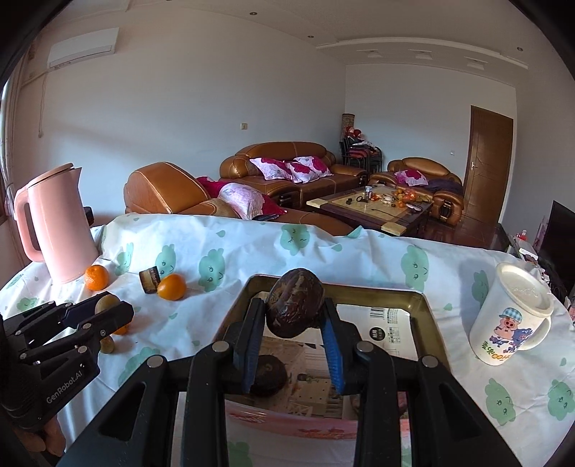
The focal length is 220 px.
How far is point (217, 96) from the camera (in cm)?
208.9
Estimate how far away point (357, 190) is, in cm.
209.7
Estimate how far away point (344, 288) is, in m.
0.233
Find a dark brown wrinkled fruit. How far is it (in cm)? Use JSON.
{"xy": [294, 302], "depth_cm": 9.9}
